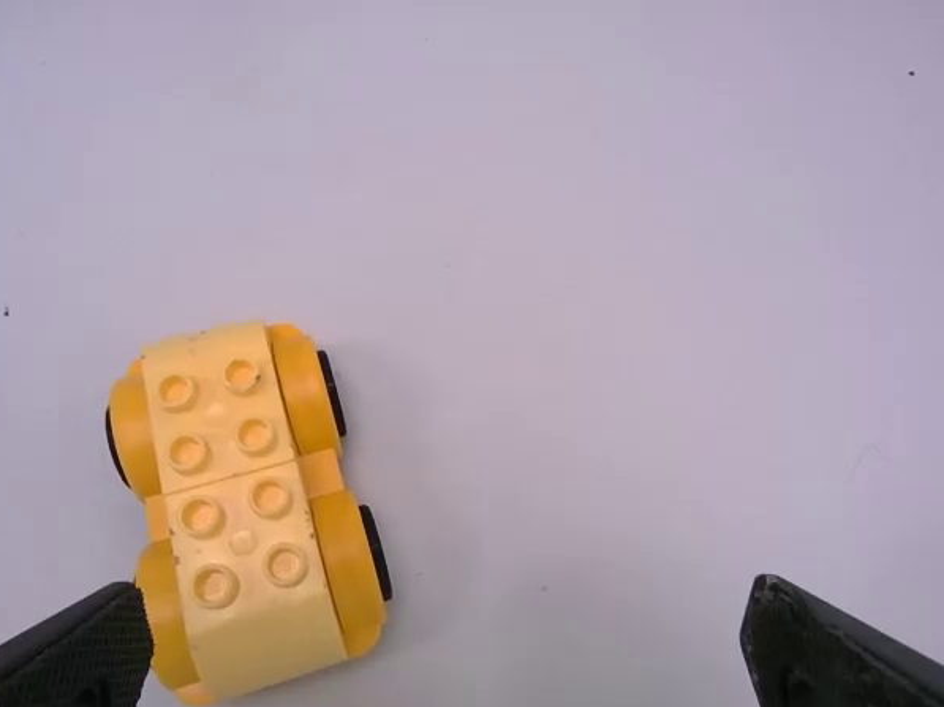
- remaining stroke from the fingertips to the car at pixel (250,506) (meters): 0.046
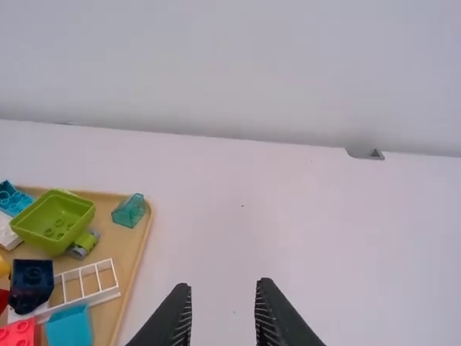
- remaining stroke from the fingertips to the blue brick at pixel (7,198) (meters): 0.269
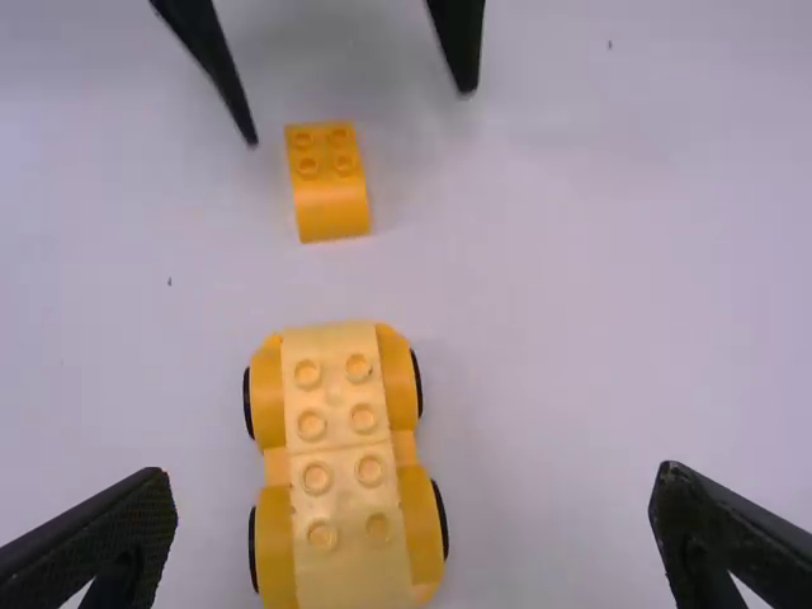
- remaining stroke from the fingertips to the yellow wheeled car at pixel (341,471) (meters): 0.041
